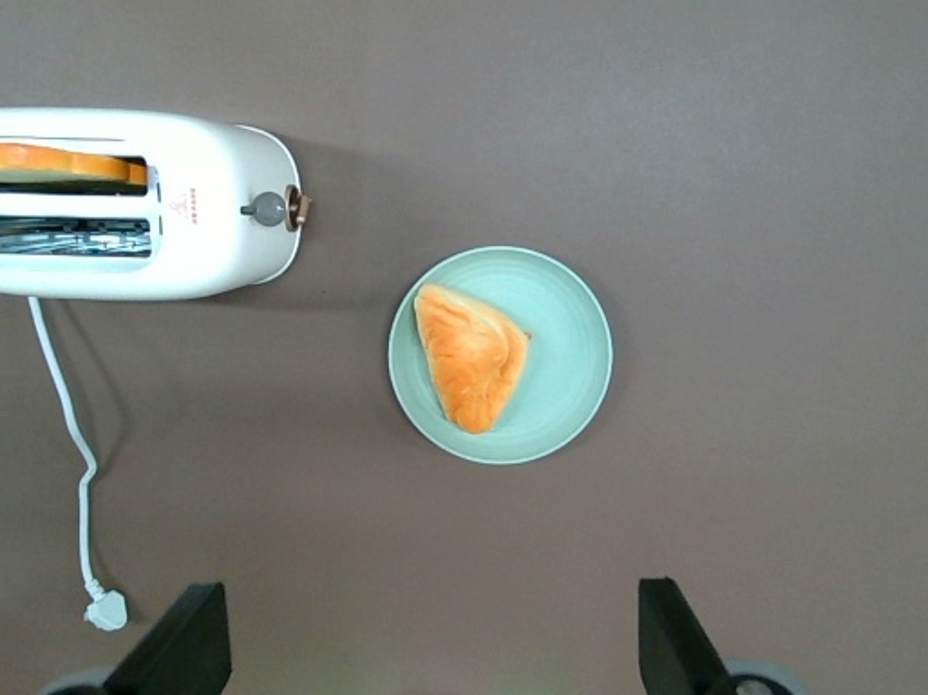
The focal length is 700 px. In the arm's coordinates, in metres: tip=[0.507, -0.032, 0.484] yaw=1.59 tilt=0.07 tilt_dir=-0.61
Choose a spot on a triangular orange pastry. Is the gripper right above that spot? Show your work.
Triangular orange pastry: pixel (478, 352)
Where the gripper would land: (497, 294)
Offset right in the picture ~ -0.017 m
Offset up in the picture ~ -0.044 m
Picture right, in the arm's axes = (cos(yaw), sin(yaw)) = (cos(1.59), sin(1.59)) = (-0.019, 1.000)
Picture up, in the arm's axes = (-sin(yaw), cos(yaw)) = (-1.000, -0.019)
Move = offset right * picture right + offset up * picture up = -0.017 * (-0.019, 1.000) + (-0.044) * (-1.000, -0.019) = (0.044, -0.016) m
Target = tip + move = (0.507, -0.032) + (0.044, -0.016) = (0.551, -0.048) m
Length of the move = sqrt(0.044**2 + (-0.016)**2) = 0.047 m
Lined up (within 0.02 m)? 0.047 >= 0.02, so no
